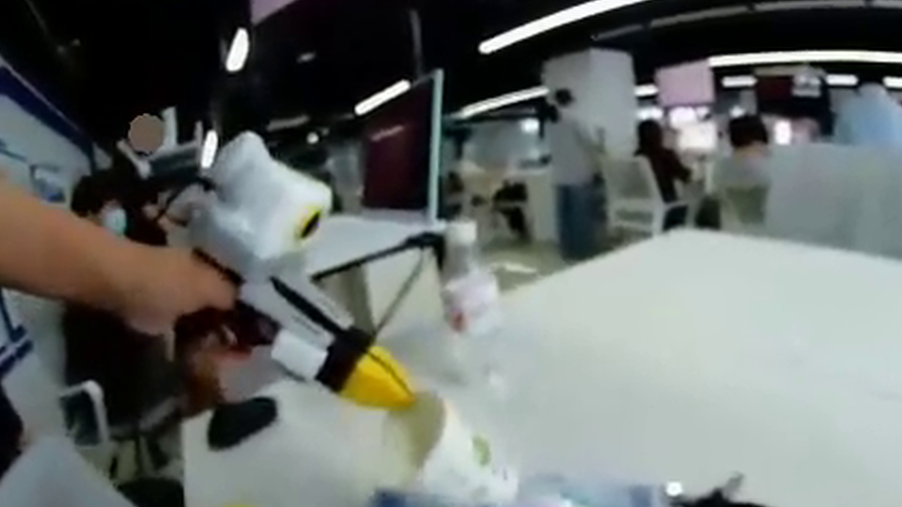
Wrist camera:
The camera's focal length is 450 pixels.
Q: What's the spatial distance between the black mouse at <238, 420> and the cup at <441, 461> in meters?
A: 0.346
Q: Let's figure out how wide the bottle is. (in meters)
A: 0.059
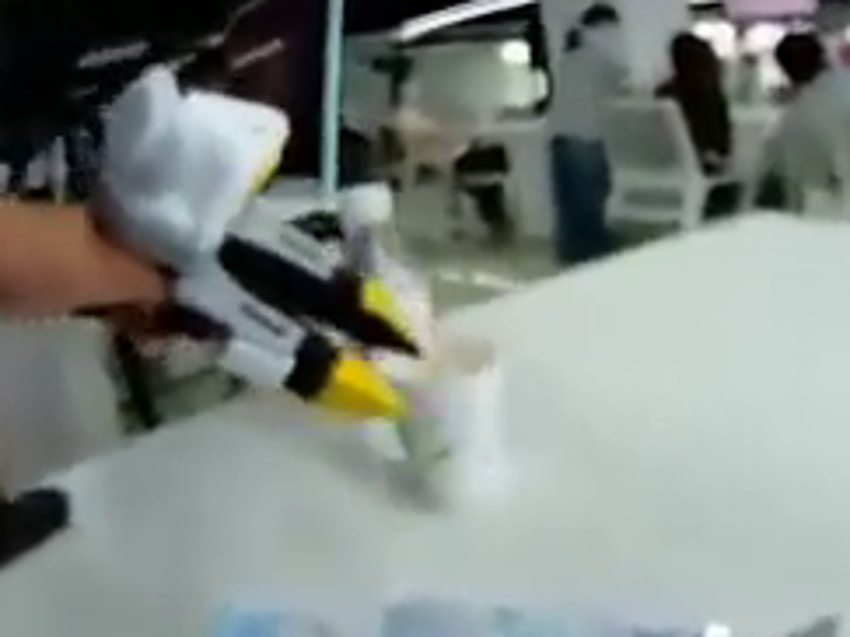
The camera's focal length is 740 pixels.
Q: Let's figure out how wide the paper cup is. (in meters)
A: 0.057
